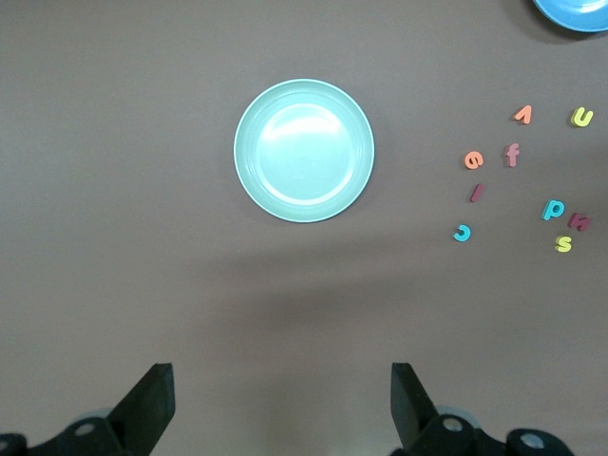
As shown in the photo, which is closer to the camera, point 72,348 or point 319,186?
point 319,186

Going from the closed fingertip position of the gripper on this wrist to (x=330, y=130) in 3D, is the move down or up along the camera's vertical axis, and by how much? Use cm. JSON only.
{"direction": "up", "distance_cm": 20.8}

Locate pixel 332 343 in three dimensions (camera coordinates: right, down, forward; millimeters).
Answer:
(41, 180, 596)

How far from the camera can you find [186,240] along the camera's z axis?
0.56 metres

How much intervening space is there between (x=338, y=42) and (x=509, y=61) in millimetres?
245

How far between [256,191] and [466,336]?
1.335 ft

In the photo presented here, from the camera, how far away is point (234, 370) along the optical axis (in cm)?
60.5

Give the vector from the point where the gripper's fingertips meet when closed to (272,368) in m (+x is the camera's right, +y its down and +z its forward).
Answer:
(-0.047, 0.161, 0.440)

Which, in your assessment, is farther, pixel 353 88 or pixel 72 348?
pixel 72 348

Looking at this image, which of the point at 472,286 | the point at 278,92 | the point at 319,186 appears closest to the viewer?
the point at 278,92

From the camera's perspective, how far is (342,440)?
0.63m

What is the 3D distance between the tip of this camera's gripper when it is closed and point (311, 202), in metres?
0.40

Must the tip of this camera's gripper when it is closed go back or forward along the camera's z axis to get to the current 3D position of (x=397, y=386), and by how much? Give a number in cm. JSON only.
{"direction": "back", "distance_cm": 2.4}

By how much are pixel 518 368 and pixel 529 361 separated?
21 mm

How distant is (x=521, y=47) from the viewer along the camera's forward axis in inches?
20.27

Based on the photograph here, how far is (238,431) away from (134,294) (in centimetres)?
29.4

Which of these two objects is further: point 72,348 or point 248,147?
point 72,348

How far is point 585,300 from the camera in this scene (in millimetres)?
581

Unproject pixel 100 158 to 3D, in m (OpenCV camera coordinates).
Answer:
(-0.307, -0.110, 0.543)

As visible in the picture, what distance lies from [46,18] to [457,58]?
1.897 ft

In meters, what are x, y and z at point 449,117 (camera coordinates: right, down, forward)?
(0.207, -0.167, 0.532)

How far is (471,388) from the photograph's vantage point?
610 millimetres

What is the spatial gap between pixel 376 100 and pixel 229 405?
0.54 metres

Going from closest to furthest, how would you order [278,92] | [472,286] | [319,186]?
[278,92], [319,186], [472,286]

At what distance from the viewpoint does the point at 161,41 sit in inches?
20.23

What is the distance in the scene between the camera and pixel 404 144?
1.768ft

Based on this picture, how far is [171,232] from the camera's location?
1.848 feet
